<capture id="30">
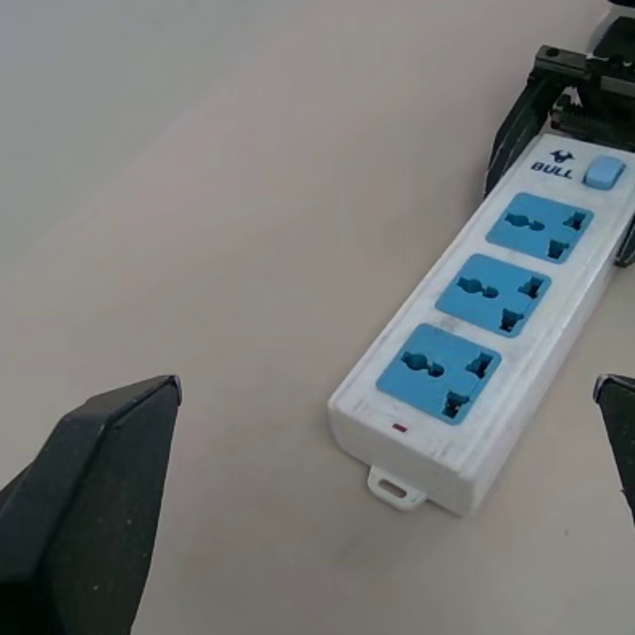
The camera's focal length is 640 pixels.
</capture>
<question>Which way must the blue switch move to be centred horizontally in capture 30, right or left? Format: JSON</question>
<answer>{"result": "left"}</answer>
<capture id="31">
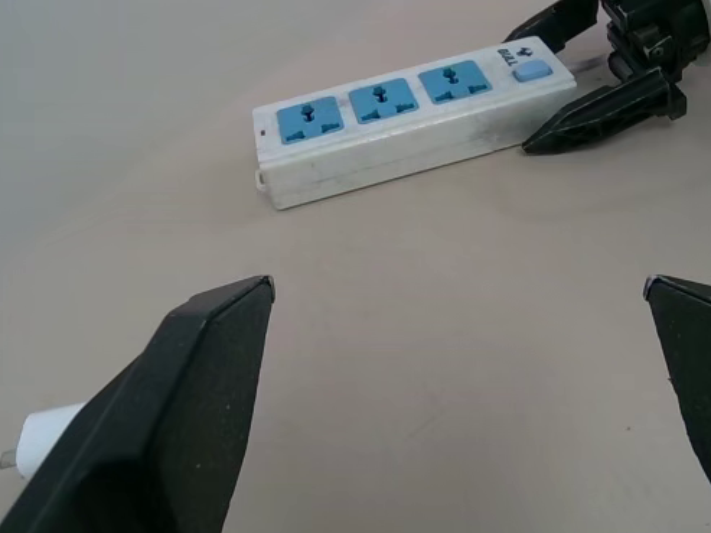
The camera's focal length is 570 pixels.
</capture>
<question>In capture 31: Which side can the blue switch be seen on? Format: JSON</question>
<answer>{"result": "right"}</answer>
